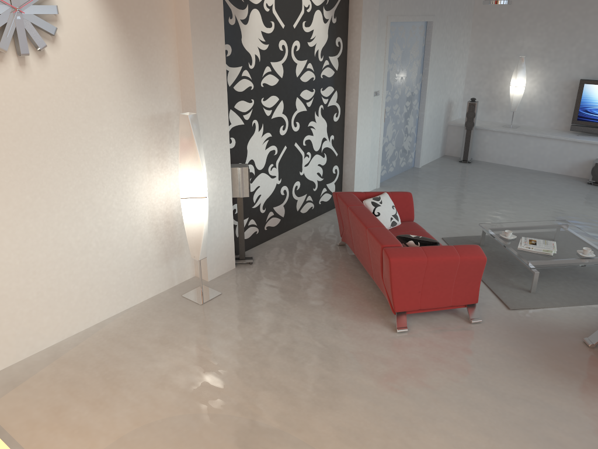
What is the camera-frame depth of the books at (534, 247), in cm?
549.7
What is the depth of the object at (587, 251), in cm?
531.7
